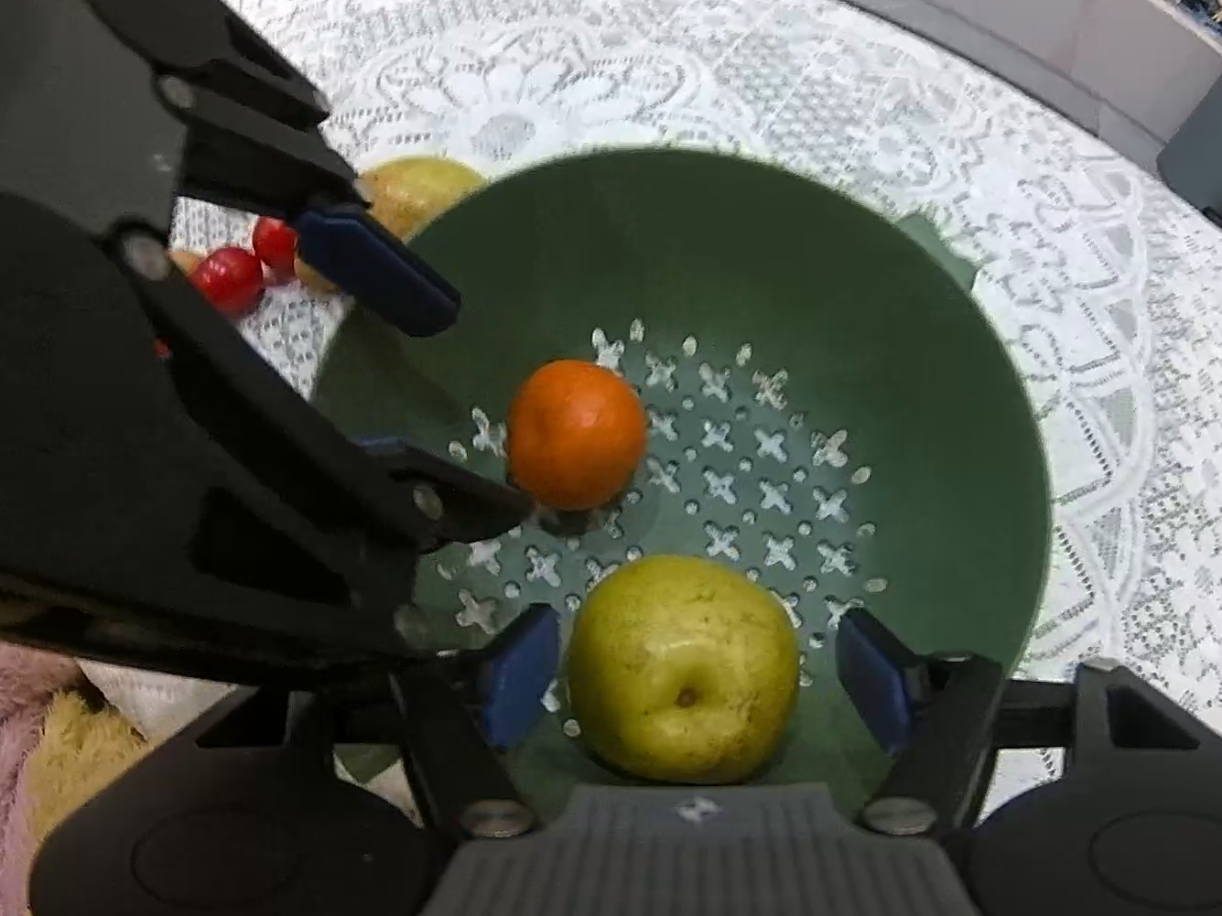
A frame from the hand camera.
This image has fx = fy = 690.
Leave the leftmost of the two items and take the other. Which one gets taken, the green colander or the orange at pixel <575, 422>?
The green colander
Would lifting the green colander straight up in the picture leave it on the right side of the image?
Yes
